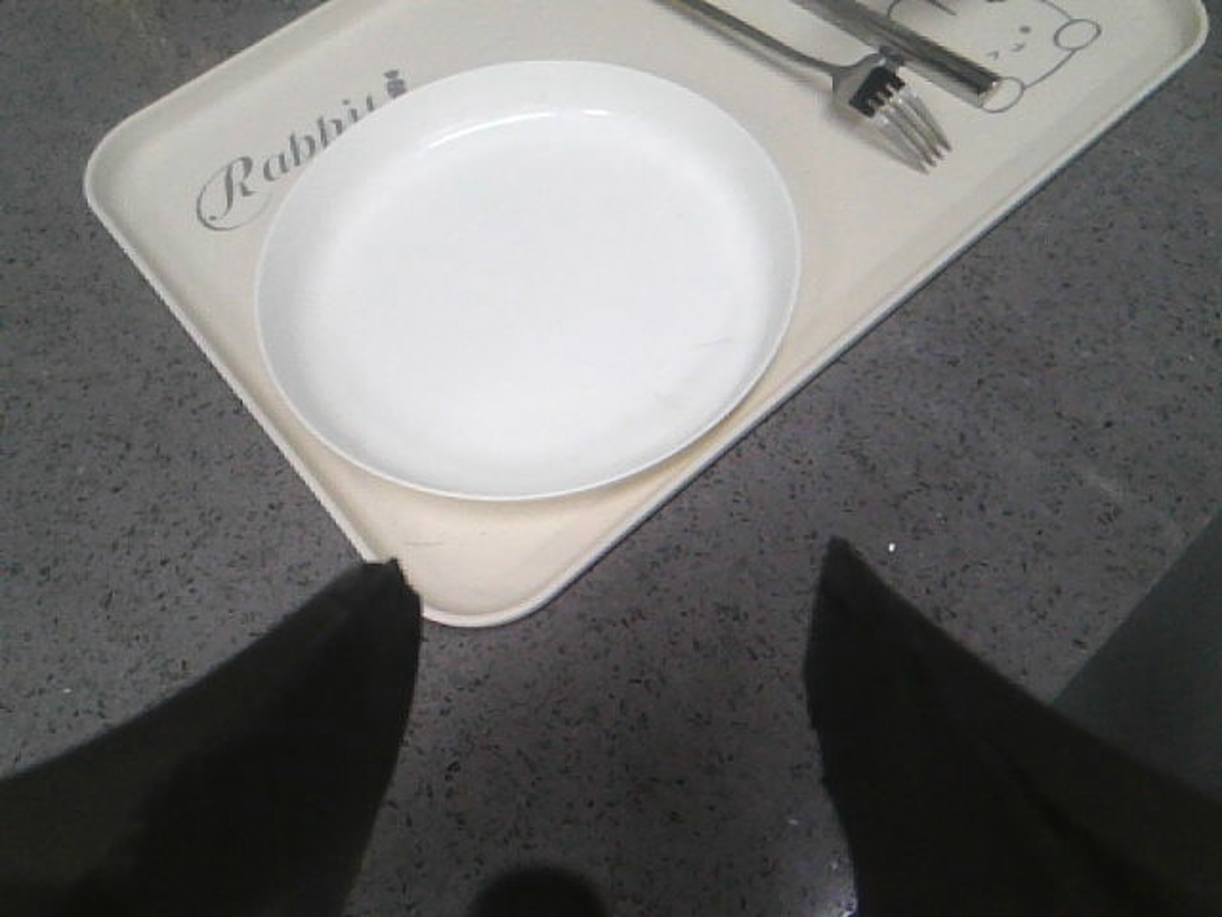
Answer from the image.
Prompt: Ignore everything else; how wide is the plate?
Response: 18.3 centimetres

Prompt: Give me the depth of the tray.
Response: 37.5 centimetres

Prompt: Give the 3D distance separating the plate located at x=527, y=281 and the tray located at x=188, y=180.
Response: 15.2 centimetres

